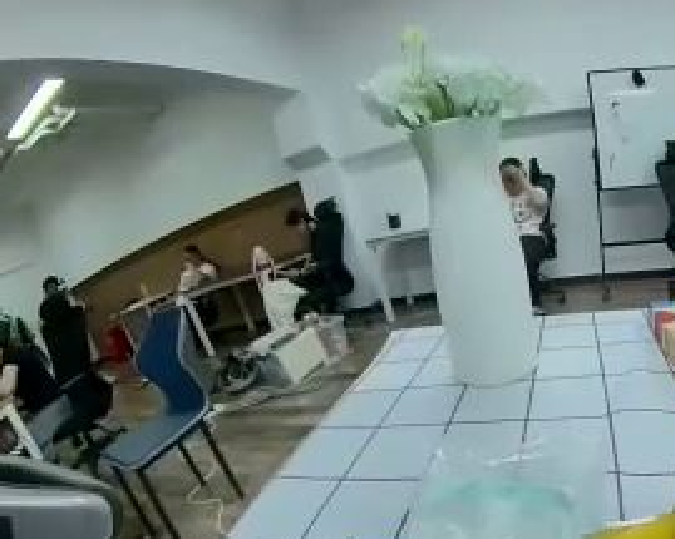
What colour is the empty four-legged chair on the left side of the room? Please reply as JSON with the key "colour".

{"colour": "blue"}

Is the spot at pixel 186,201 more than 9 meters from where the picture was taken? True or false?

false

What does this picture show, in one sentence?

It shows a tilted view of a workspace with people around desks in the background and a vase of flowers on a grid-patterned table in front.

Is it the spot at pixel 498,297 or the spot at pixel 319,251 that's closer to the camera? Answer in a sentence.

The spot at pixel 498,297 is closer to the camera.

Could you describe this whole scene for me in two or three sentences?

A table with a light tiled-looking top stands in the foreground, holding a tall vase of pale flowers and some clear plastic. Behind it is a white-walled room where several people are sitting or standing near desks and chairs. A whiteboard on a black frame stands on the right, and the whole view is tilted.

